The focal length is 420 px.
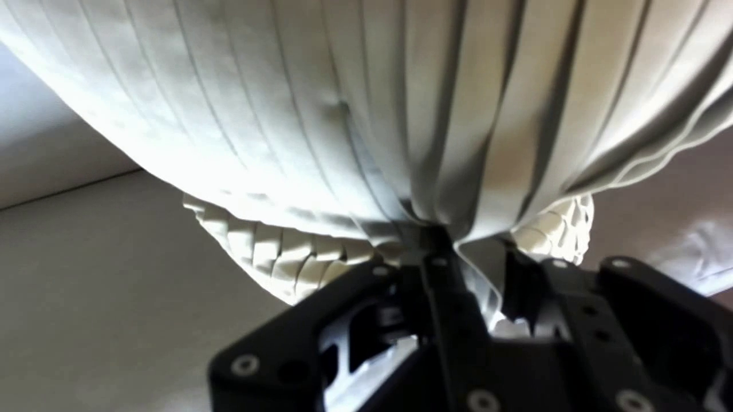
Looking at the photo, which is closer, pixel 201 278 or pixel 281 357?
pixel 281 357

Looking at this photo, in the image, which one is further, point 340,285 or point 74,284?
point 74,284

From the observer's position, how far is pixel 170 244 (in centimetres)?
58.5

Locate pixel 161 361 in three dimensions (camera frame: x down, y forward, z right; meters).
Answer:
(0.191, 0.516, -0.255)

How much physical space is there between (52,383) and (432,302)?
0.598 meters

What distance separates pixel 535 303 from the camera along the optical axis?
10.0 cm

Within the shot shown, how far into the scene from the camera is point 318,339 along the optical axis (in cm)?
9.5

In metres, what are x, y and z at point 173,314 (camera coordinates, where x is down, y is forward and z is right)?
(0.138, 0.540, -0.253)

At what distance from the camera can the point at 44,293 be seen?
0.552m

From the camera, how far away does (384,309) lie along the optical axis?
4.70 inches

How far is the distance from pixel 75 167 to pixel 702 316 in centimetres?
72.1

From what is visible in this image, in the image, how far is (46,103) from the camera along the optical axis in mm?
526

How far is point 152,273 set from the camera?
22.23 inches

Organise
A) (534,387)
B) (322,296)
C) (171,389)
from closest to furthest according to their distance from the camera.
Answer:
(534,387) < (322,296) < (171,389)

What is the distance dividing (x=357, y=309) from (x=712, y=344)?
8.1 centimetres

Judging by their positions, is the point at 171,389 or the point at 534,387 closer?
the point at 534,387

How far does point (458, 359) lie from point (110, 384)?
0.569 metres

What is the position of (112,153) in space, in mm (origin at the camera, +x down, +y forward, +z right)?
(-78, 609, -373)

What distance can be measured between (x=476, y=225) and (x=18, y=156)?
0.671 m

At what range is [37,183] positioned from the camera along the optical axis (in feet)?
1.987

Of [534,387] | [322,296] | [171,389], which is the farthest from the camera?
[171,389]

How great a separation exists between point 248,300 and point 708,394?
0.522 m

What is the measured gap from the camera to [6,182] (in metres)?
0.588
